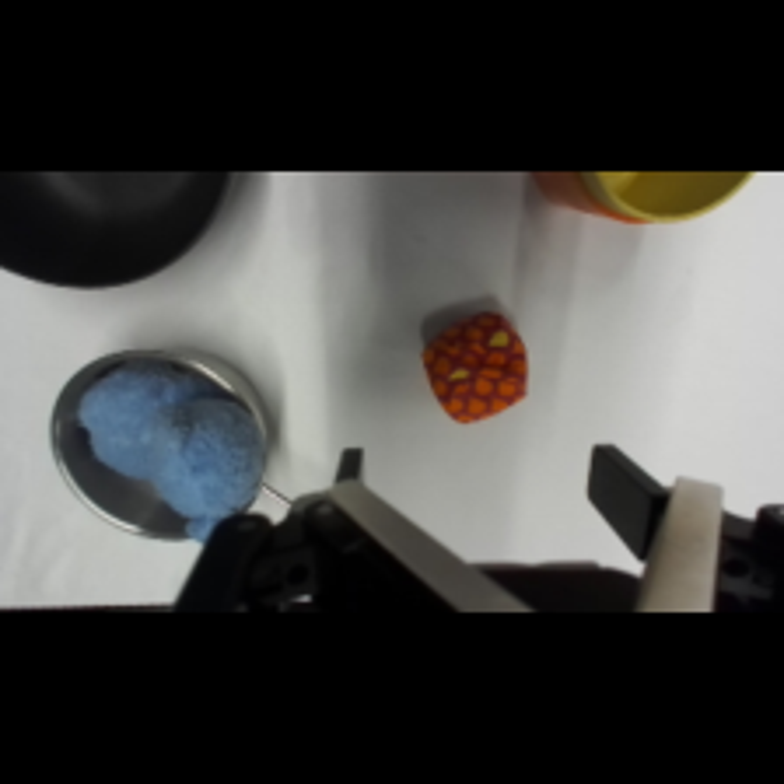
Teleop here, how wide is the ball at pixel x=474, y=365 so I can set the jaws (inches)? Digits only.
2.4

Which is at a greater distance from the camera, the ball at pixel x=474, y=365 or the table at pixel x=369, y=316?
table

